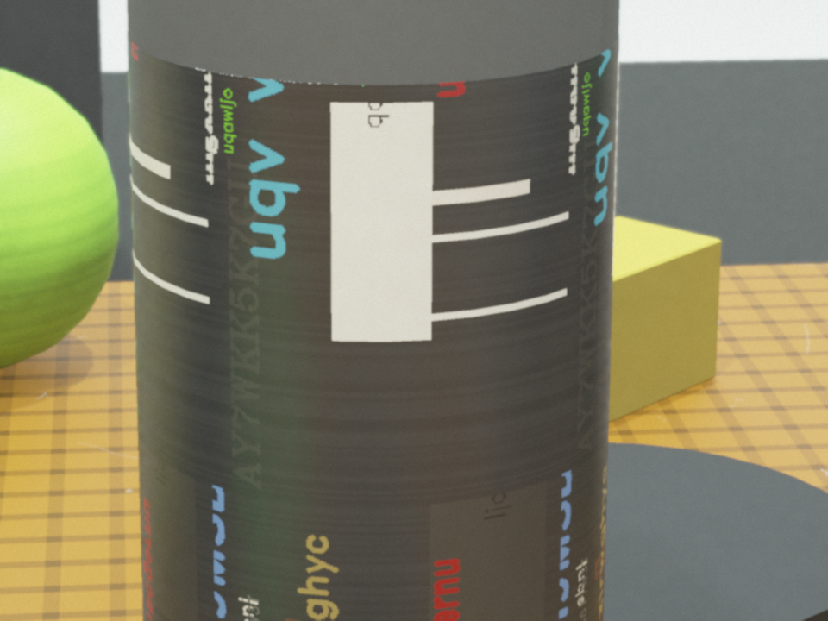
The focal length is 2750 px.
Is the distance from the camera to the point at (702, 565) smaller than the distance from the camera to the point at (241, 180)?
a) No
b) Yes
a
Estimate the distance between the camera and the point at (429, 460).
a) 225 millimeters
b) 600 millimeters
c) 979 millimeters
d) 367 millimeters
d
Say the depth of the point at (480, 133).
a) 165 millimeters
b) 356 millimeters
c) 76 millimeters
b
